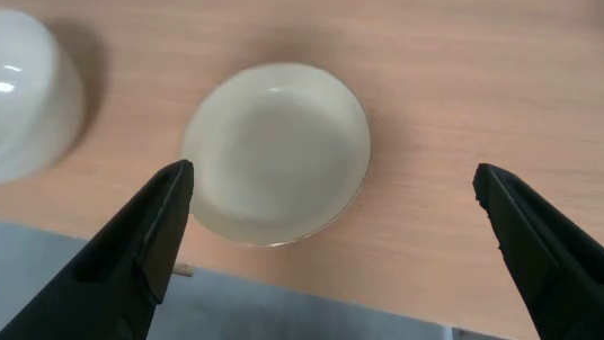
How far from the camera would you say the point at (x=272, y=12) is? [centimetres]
The point at (x=272, y=12) sits about 34.1 centimetres away.

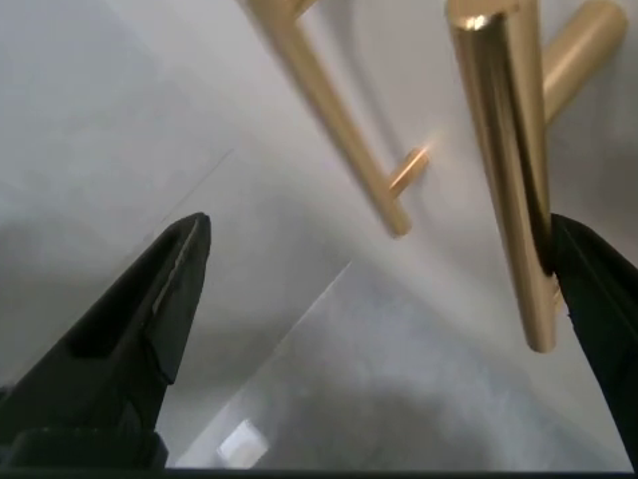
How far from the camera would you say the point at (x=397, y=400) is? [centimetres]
The point at (x=397, y=400) sits about 72.6 centimetres away.

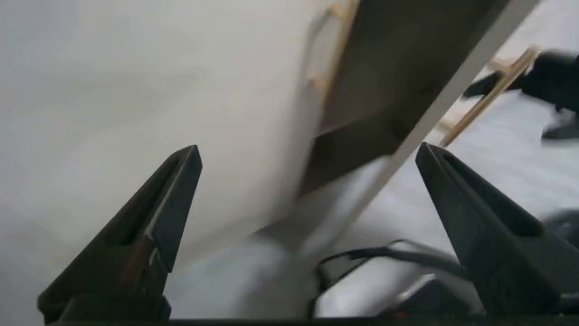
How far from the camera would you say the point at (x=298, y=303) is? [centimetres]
The point at (x=298, y=303) sits about 78.2 centimetres away.

